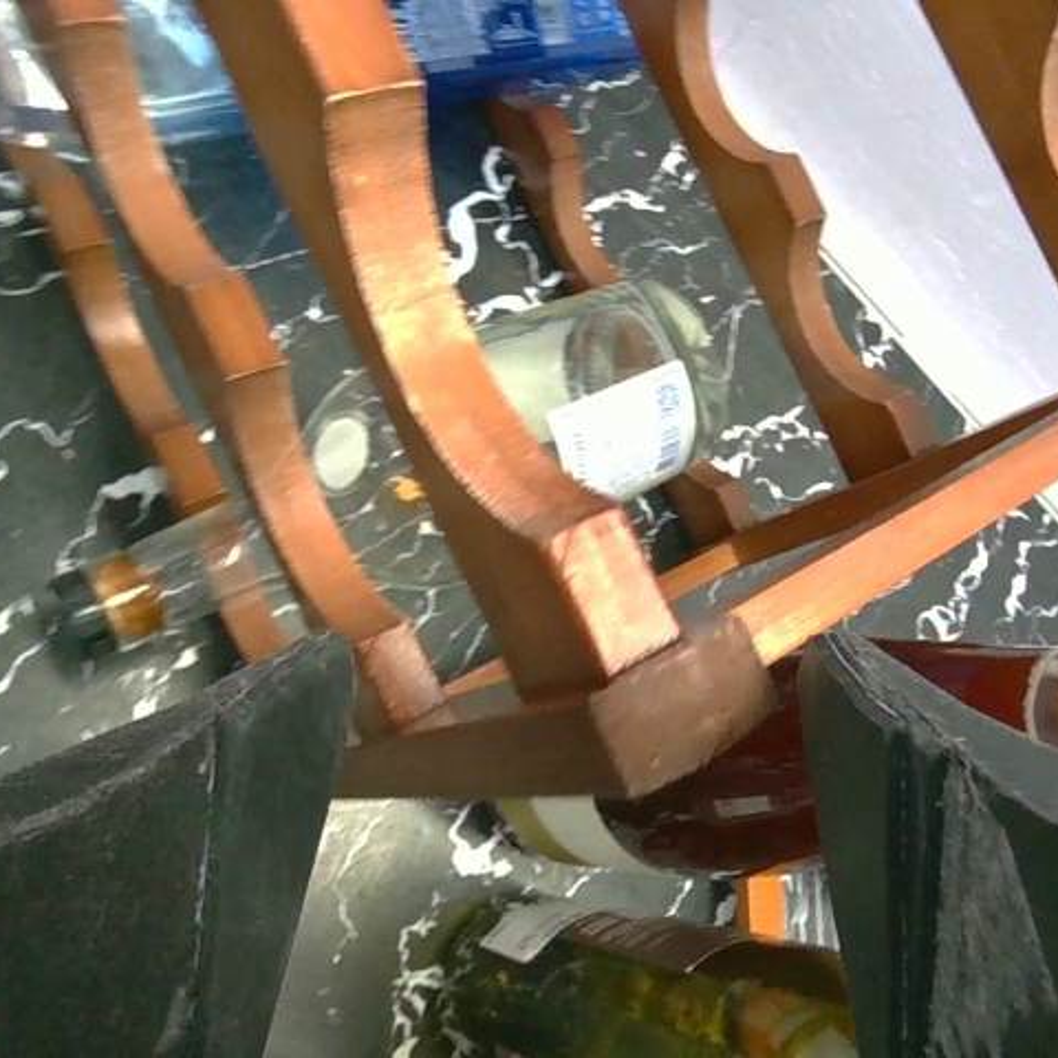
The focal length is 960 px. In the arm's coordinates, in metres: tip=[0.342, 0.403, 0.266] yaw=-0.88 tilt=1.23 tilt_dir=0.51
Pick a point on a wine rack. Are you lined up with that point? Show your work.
Wine rack: pixel (574, 618)
Spot straight below the gripper: (577, 651)
Error right in the image ≈ -0.008 m
Error up in the image ≈ 0.001 m
Image right, in the arm's axes = (cos(yaw), sin(yaw)) = (cos(-0.88), sin(-0.88)) = (0.637, -0.771)
Image up, in the arm's axes = (-sin(yaw), cos(yaw)) = (0.771, 0.637)
Move = error right × image right + error up × image up = -0.008 × (0.637, -0.771) + 0.001 × (0.771, 0.637) = (-0.004, 0.007) m
Goal = tip + move = (0.342, 0.403) + (-0.004, 0.007) = (0.338, 0.410) m
Distance to move = √((-0.004)² + 0.007²) = 0.008 m
Lined up (within 0.02 m)? 0.008 < 0.02, so yes
